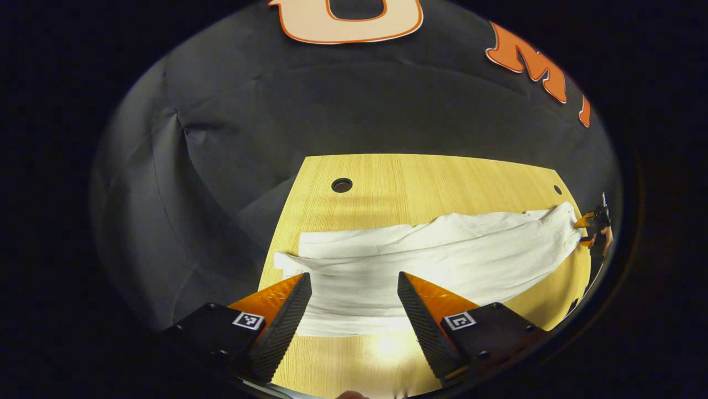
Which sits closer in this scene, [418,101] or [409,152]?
[418,101]

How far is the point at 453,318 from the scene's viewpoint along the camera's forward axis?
0.203ft

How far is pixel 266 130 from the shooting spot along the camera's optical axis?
403 millimetres

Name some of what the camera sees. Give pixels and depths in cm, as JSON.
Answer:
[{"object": "wooden table", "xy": [431, 177], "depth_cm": 46.2}]

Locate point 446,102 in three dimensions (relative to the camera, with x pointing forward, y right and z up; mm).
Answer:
(334, 233, 290)

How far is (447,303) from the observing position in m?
0.084

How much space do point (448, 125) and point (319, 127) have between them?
1.195ft

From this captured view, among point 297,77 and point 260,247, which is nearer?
point 297,77

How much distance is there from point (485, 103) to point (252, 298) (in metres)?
0.599

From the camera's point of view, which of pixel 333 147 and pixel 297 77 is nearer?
pixel 297 77

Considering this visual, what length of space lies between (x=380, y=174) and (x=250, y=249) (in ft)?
1.805

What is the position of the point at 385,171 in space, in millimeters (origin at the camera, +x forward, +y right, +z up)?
(494, 89, 104)

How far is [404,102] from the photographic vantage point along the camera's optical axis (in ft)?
1.163

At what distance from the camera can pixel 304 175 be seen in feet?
1.683

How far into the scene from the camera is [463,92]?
0.289m

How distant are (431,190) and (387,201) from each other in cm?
12.7

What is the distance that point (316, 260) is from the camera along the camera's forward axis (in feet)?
1.039

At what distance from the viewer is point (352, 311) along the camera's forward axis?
245 millimetres
